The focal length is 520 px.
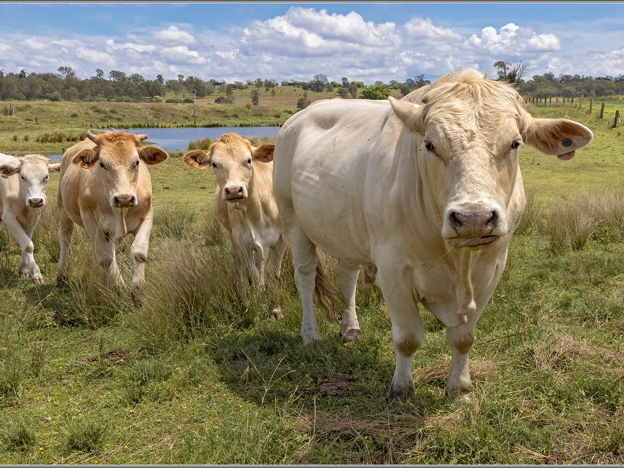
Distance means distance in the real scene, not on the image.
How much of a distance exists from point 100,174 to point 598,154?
20.9m

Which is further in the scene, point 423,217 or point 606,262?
point 606,262

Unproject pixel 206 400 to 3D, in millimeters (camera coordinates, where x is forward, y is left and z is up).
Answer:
(4174, 842, -1334)

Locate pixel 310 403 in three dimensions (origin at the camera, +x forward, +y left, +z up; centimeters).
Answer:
(401, 1, -130)

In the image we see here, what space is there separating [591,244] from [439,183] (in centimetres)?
646

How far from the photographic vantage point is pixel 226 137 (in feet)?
22.6

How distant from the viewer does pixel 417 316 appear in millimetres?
3747

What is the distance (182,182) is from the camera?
58.6 ft

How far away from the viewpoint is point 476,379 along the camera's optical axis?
13.3ft

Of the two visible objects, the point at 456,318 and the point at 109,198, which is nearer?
the point at 456,318

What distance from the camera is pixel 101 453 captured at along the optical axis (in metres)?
3.48

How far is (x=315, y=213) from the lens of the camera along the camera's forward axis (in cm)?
465

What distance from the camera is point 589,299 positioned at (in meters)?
5.69

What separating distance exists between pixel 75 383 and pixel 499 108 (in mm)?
4042

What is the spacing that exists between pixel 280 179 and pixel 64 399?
9.57ft

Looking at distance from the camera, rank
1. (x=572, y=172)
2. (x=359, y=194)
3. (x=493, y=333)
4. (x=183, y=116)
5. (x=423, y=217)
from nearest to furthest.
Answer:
(x=423, y=217), (x=359, y=194), (x=493, y=333), (x=572, y=172), (x=183, y=116)

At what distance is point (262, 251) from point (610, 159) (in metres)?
18.3

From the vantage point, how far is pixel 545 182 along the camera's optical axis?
16.1 m

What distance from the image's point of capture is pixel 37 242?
32.3 feet

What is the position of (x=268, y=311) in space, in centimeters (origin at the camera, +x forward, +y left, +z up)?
(619, 51, -92)

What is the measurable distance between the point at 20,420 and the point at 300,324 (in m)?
2.71

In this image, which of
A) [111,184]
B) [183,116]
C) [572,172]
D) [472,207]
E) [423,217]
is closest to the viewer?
[472,207]

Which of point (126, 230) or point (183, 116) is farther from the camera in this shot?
point (183, 116)
